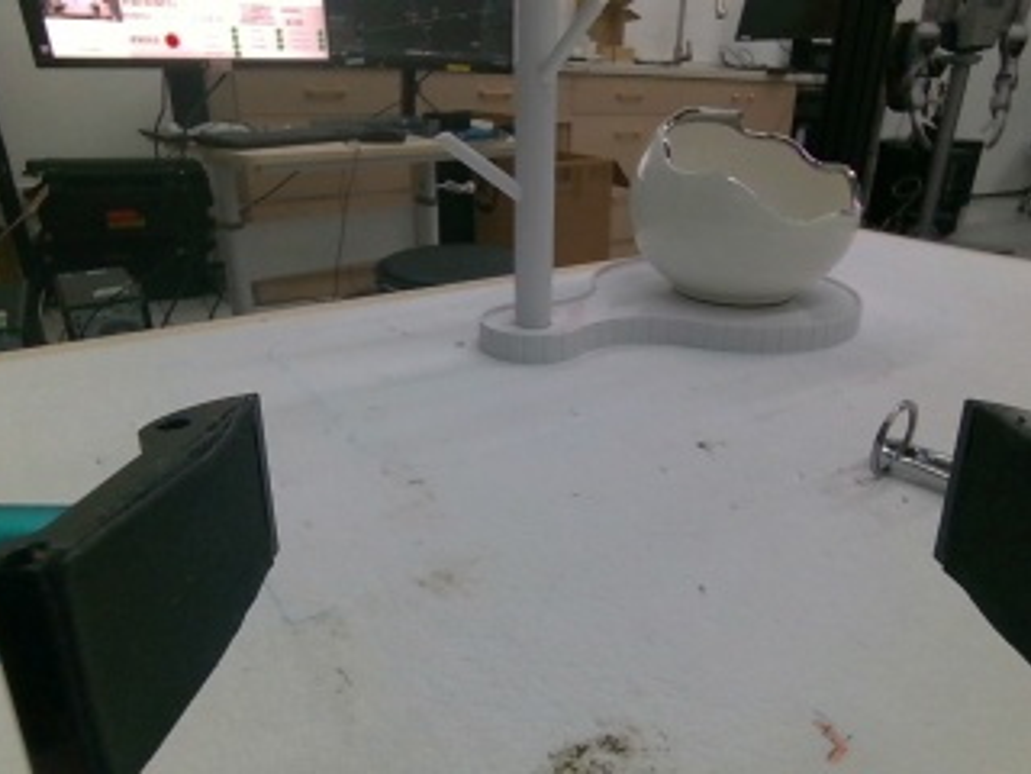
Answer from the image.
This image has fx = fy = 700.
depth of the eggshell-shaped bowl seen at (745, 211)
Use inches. 15 in.
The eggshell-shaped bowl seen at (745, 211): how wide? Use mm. 124 mm.
